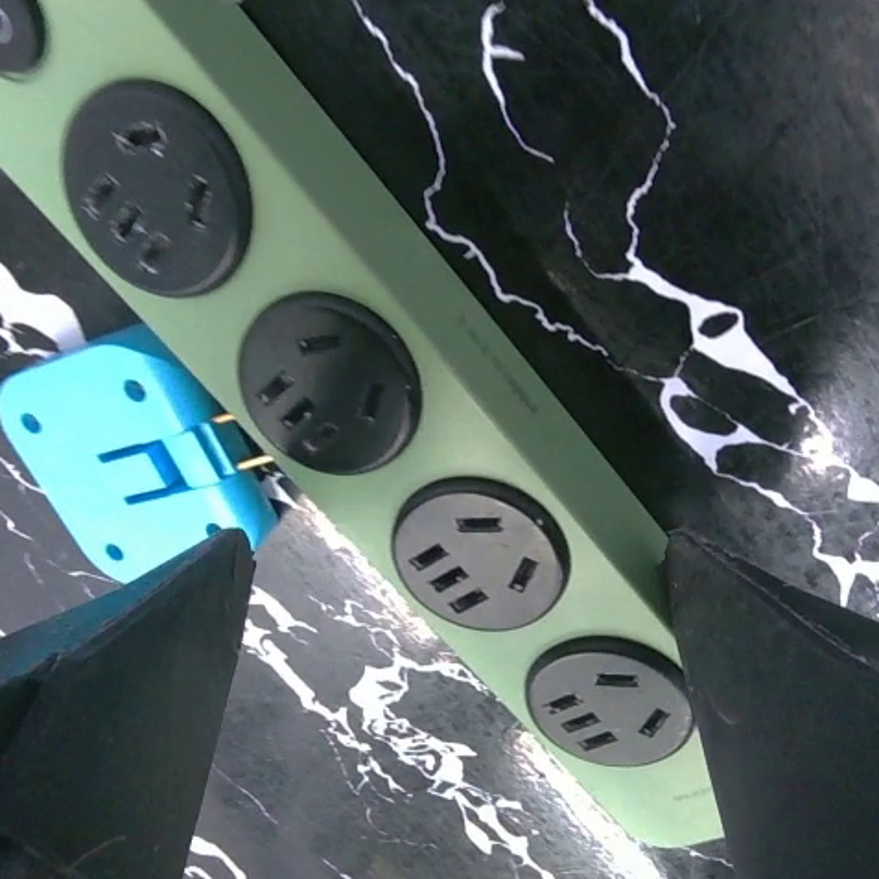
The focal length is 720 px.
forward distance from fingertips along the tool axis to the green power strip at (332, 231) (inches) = 1.0
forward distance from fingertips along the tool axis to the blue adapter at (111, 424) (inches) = 1.3
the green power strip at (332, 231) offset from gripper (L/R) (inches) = 0.8 left
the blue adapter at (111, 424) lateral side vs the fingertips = left
